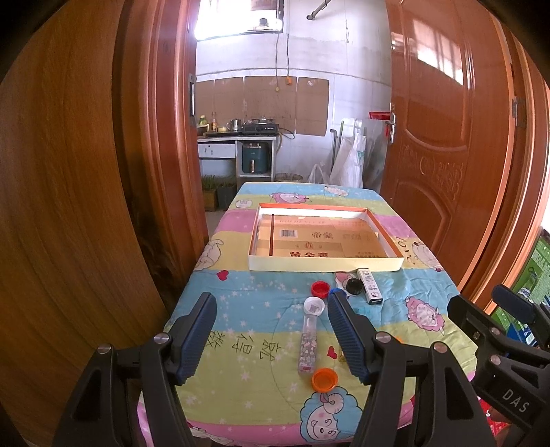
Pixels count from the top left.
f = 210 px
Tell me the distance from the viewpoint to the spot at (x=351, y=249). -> 422 millimetres
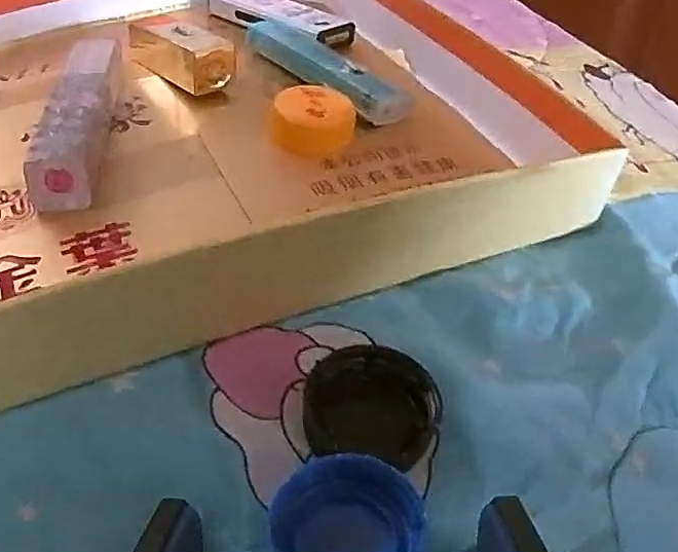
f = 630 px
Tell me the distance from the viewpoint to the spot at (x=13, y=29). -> 266 millimetres
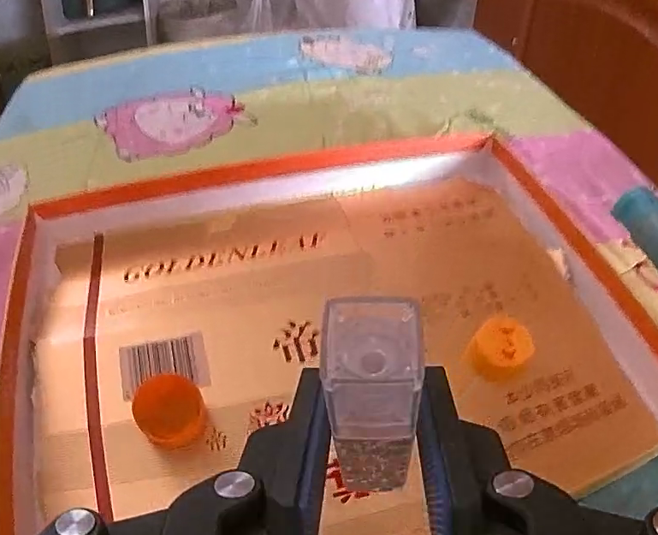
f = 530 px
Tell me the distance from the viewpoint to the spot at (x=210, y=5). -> 1701 millimetres
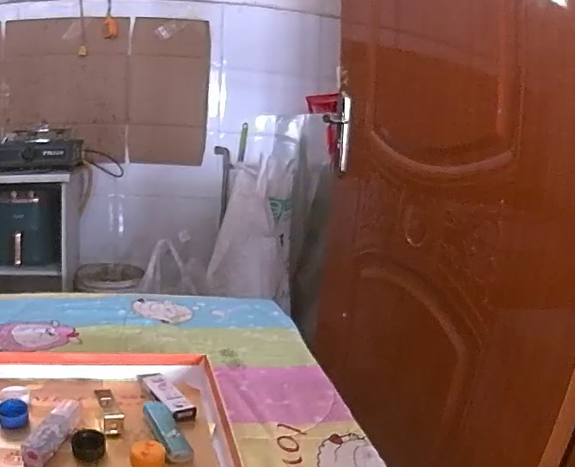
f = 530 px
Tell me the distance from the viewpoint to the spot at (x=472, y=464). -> 682 millimetres
